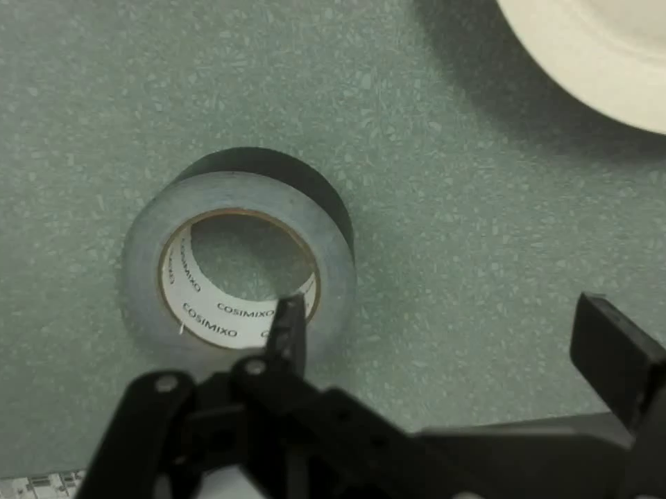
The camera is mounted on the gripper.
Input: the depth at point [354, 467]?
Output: I'd estimate 8.0 cm.
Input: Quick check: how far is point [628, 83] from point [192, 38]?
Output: 21.4 cm or so.
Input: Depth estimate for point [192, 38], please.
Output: 25.9 cm.
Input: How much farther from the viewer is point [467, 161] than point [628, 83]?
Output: Depth difference is 3.9 cm.
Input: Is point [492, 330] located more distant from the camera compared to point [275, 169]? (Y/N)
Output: Y
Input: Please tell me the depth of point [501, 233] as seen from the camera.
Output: Roughly 29.6 cm.
